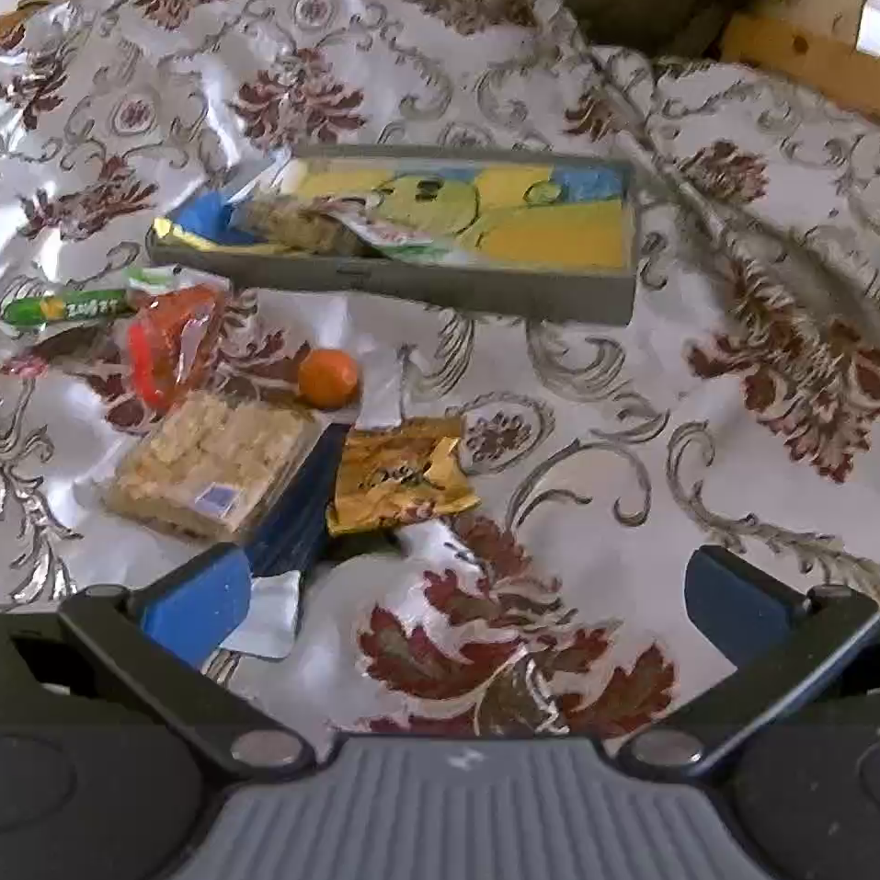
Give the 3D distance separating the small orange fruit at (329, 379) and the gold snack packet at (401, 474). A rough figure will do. Approx. 10cm
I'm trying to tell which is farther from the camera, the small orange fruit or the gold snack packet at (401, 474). The small orange fruit
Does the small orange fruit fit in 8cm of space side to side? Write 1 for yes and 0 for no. 1
